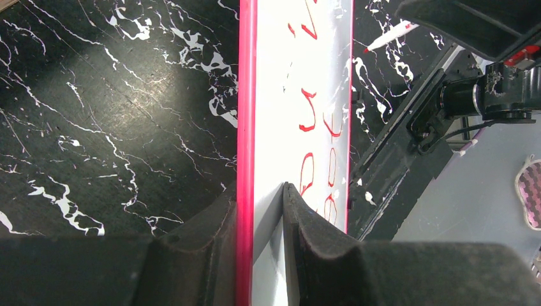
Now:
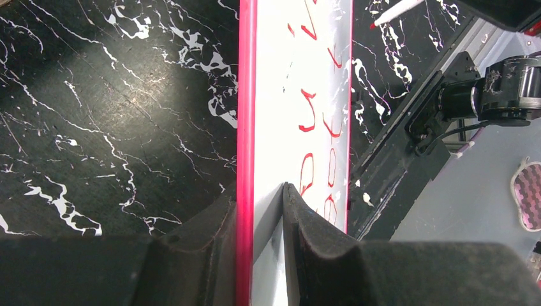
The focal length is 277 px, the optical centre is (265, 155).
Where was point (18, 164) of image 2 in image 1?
[22, 164]
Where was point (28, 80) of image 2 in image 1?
[31, 82]
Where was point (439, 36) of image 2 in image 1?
[440, 34]
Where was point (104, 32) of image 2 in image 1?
[106, 33]
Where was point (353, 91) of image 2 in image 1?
[353, 90]
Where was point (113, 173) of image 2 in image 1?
[115, 173]
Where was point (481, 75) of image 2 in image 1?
[483, 73]
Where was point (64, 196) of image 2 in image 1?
[67, 196]
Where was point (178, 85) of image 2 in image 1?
[179, 85]
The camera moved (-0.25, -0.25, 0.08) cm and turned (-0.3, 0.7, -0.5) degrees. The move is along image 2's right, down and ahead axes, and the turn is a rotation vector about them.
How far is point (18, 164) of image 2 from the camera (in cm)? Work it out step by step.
Same point in image 1: (22, 164)
Lens distortion: small
Corrected for the turn = (22, 164) rotated by (0.3, -0.7, 0.5) degrees = (16, 160)
Parallax in y = 160 - 164 = -4 px, too small to triangulate
Depth ~ 25.4 cm
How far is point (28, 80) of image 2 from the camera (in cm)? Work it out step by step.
Same point in image 1: (31, 82)
Lens distortion: small
Corrected for the turn = (31, 82) rotated by (0.3, -0.7, 0.5) degrees = (25, 78)
Parallax in x = 25 - 28 = -3 px, too small to triangulate
Depth ~ 25.2 cm
